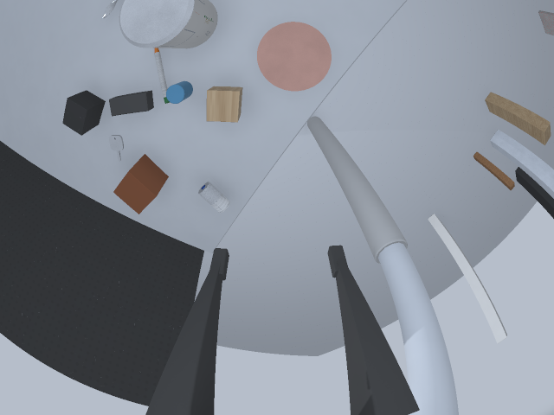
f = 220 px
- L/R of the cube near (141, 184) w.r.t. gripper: Left.
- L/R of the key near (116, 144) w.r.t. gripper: Left.
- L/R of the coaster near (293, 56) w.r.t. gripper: Right.
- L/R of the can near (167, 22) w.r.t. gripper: Left.
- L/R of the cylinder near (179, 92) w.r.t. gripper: Left.
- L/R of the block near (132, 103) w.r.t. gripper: Left.
